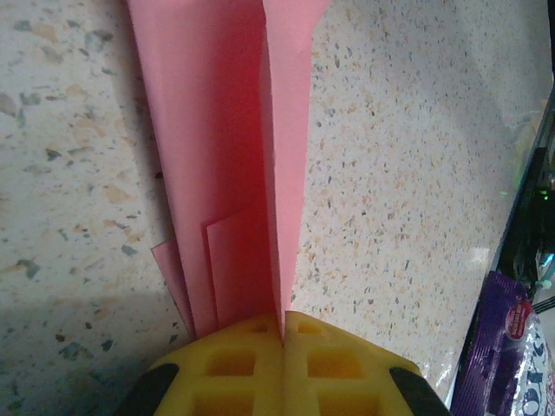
| farther one between pixel (475, 201) and pixel (252, 94) | Pixel (475, 201). |
| pixel (257, 116) / pixel (179, 289) distance | 0.048 metres. |
| pixel (447, 235) camera range | 0.194 metres. |
| pixel (475, 201) → pixel (282, 83) length | 0.190 metres. |
| pixel (179, 289) observed depth | 0.078 metres. |
| nearer the camera, pixel (10, 247) or pixel (257, 116) | Pixel (10, 247). |
| pixel (282, 83) depth estimate | 0.100 metres. |
